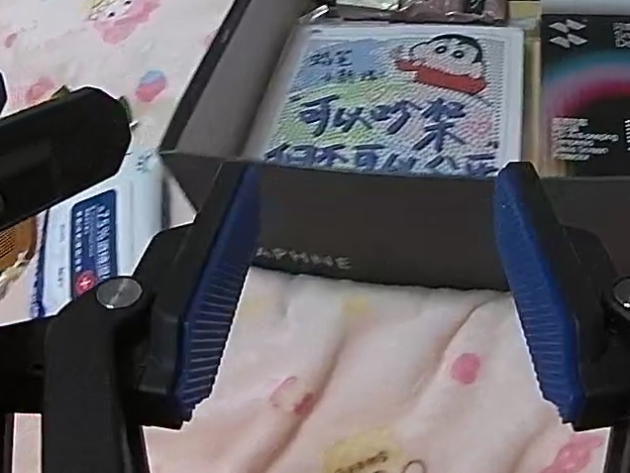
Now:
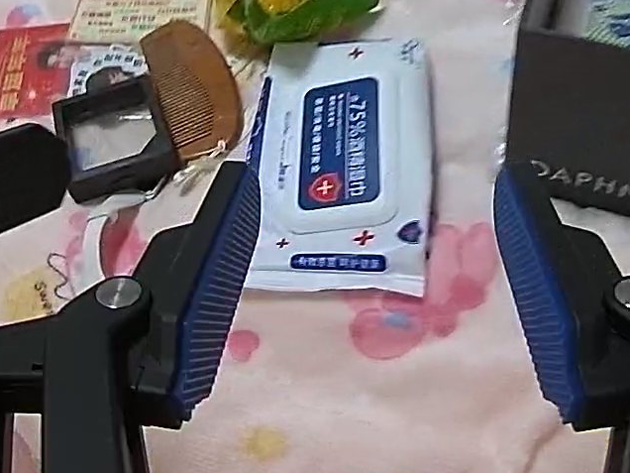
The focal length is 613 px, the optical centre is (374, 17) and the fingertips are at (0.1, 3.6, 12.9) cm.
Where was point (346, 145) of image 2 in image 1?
[96, 247]
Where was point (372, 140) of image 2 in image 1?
[113, 242]
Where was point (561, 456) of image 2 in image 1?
out of view
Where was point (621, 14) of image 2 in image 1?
[313, 100]
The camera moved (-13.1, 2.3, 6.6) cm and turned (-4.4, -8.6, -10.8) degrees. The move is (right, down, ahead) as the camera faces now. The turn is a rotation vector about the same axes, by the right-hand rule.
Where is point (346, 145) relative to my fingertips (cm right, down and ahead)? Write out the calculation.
Match in image 1: (96, 247)
Lens distortion: too large to triangulate
Estimated depth ≈ 31.0 cm
Right of the camera ≈ -1.5 cm
Down from the camera ≈ 6.6 cm
From the fingertips = (right, down, depth) - fingertips = (-1.5, 6.6, 31.0) - (0.1, 3.6, 12.9) = (-1.6, 3.0, 18.1) cm
Would closing now pinch that exact spot? no
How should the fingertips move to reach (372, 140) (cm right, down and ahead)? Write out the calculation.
Match in image 1: (113, 242)
Lens distortion: too large to triangulate
Estimated depth ≈ 30.7 cm
Right of the camera = (x - centre x) * depth / focal length = (372 - 374) * 30.7 / 613 = -0.1 cm
Down from the camera = (y - centre y) * depth / focal length = (140 - 17) * 30.7 / 613 = 6.2 cm
From the fingertips = (right, down, depth) - fingertips = (-0.1, 6.2, 30.7) - (0.1, 3.6, 12.9) = (-0.2, 2.6, 17.8) cm
Would closing now pinch that exact spot? no
